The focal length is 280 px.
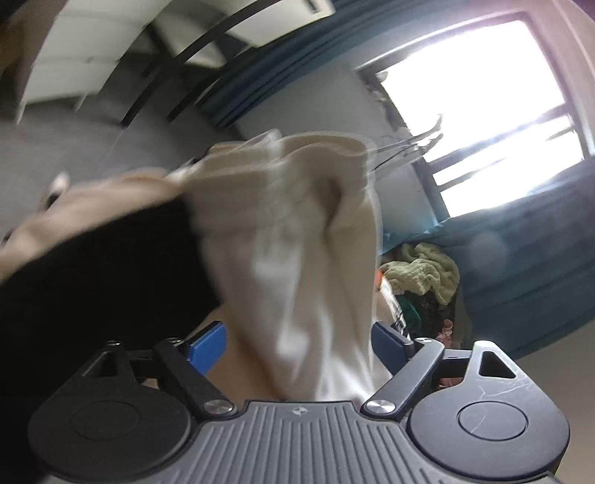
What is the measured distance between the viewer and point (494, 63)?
1120mm

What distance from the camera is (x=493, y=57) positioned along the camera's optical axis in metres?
1.10

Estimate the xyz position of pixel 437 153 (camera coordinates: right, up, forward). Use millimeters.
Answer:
(889, 681, 1549)

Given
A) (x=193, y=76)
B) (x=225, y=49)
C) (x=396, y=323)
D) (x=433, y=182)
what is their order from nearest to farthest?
(x=396, y=323) < (x=225, y=49) < (x=193, y=76) < (x=433, y=182)

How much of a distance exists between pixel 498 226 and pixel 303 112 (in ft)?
4.55

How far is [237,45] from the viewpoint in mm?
1094

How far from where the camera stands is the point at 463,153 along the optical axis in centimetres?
147.5

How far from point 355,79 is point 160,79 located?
3.574 ft

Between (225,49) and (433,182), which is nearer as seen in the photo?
(225,49)

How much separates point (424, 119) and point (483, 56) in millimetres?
675

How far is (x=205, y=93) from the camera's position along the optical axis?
1417mm

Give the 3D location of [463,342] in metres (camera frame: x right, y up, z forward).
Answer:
(1.023, -0.517, 1.469)

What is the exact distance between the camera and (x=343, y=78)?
1379 mm

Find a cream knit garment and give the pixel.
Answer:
(297, 238)

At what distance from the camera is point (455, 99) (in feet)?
4.42

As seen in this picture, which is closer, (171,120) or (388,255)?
(171,120)

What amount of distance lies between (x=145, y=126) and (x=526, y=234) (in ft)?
7.40

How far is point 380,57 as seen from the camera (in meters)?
1.30
